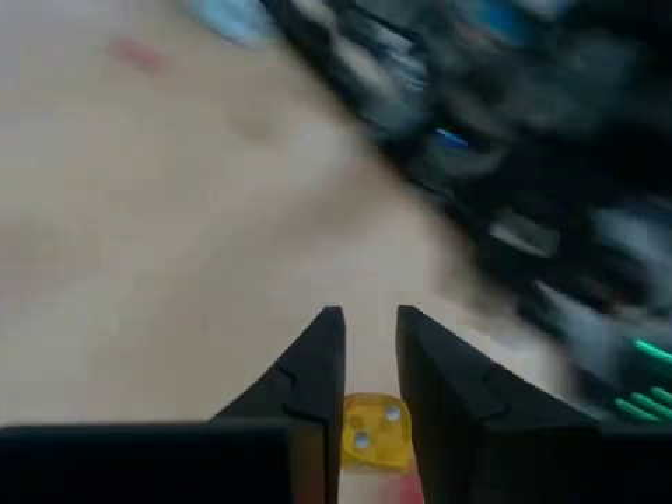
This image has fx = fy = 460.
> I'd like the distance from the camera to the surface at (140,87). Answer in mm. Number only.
335
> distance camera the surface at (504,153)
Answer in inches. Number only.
9.5
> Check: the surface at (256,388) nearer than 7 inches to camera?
yes
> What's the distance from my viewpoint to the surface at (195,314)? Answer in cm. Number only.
26.9
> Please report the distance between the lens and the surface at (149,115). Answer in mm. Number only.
326
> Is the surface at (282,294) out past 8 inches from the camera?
yes
